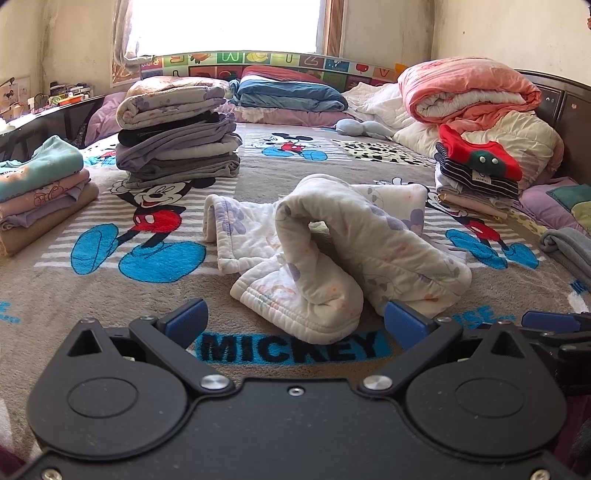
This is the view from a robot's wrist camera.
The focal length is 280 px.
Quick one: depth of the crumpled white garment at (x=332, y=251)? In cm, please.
26.0 cm.
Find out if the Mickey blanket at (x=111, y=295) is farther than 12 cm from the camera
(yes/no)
Yes.
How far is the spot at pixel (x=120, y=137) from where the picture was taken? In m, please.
0.451 m.
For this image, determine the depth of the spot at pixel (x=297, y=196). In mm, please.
230 mm.
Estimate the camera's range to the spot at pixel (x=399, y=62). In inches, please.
62.2 in.
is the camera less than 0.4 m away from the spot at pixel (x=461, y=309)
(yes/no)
Yes.
